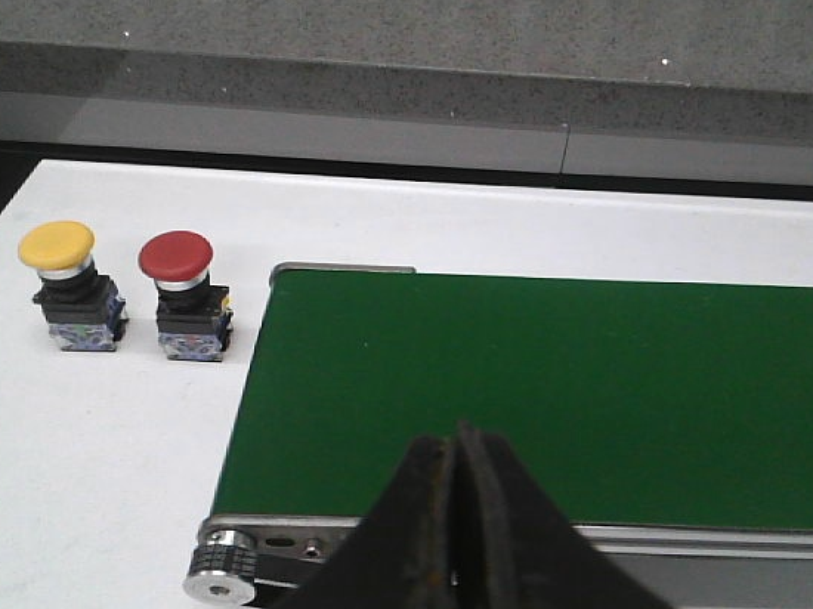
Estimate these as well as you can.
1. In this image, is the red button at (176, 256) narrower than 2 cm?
no
